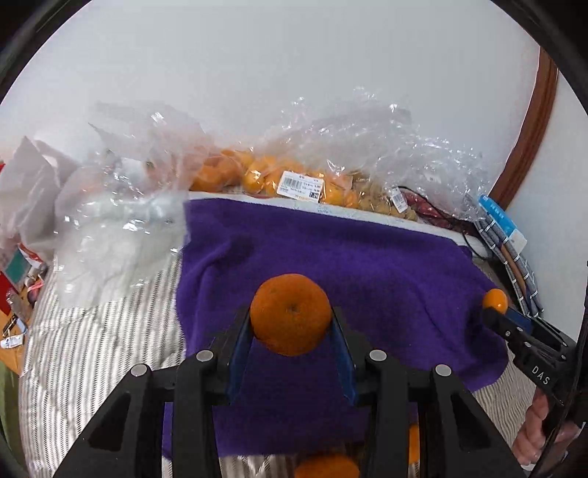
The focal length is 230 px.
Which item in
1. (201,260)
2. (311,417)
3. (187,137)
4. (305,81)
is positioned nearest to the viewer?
(311,417)

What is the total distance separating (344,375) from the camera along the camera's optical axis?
7.6 cm

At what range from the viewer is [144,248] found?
20.7 cm

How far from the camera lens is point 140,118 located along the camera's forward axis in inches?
4.90

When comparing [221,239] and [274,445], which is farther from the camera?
[221,239]

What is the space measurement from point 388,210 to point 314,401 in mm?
267

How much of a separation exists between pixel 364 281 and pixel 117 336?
0.819ft

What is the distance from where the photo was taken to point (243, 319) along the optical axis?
0.331 feet

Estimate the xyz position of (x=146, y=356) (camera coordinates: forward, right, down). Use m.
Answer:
(0.141, -0.116, 0.081)

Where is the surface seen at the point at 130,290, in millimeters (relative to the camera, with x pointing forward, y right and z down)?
(173, -152, 34)

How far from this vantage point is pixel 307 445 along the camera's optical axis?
10.2 cm

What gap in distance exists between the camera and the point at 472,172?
384 mm

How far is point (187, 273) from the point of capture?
164 millimetres

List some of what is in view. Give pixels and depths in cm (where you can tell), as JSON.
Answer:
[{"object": "large dark-orange mandarin", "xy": [290, 313], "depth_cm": 10.0}, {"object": "purple towel", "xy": [360, 279], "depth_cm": 23.5}, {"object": "empty crumpled bag", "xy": [110, 228]}]

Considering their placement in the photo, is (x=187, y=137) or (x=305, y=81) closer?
(x=187, y=137)

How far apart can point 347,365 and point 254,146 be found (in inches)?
12.36

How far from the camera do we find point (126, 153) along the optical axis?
14.8 cm

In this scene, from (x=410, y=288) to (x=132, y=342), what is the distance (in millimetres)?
291
